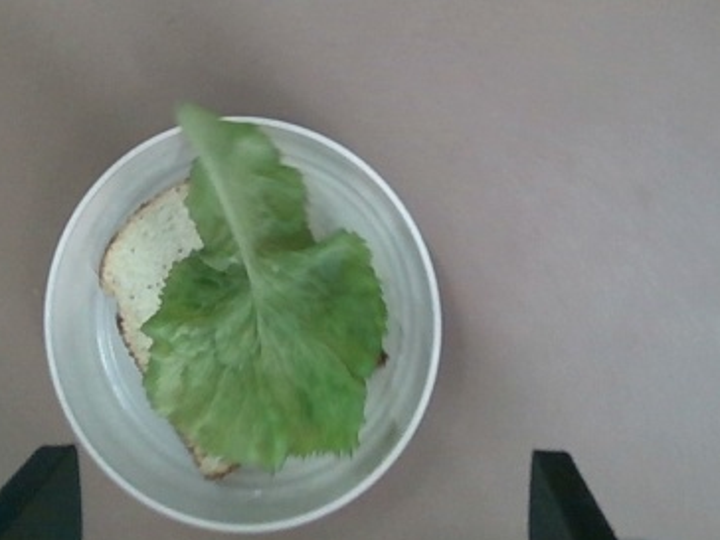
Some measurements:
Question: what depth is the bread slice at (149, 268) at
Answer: 0.386 m

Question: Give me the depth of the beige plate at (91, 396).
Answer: 0.394 m

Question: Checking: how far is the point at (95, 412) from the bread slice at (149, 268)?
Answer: 0.078 m

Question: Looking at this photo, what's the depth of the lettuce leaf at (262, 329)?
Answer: 0.333 m

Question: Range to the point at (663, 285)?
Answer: 0.365 m

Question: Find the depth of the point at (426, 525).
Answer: 0.389 m

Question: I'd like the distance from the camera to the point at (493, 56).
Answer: 0.370 m

